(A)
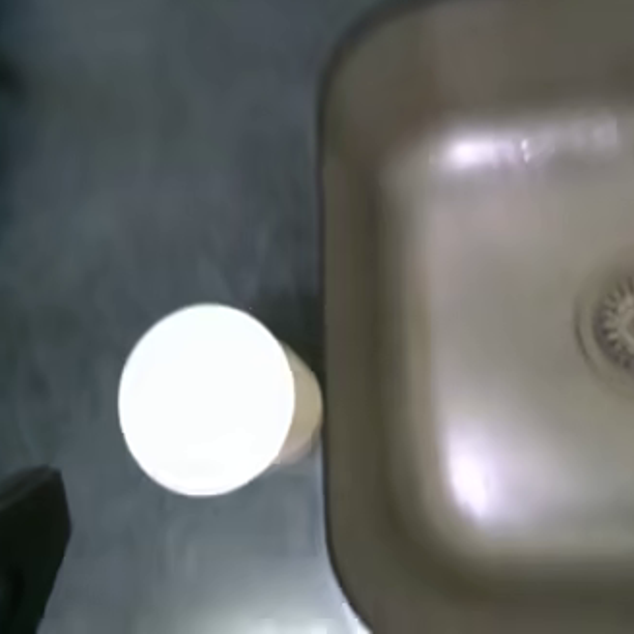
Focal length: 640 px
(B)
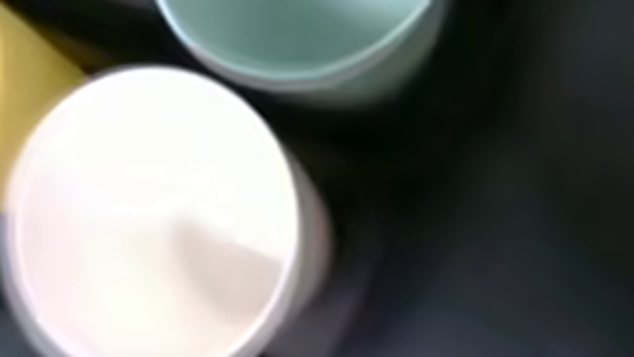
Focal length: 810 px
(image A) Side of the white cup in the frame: left.
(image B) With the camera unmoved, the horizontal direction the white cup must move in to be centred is right.
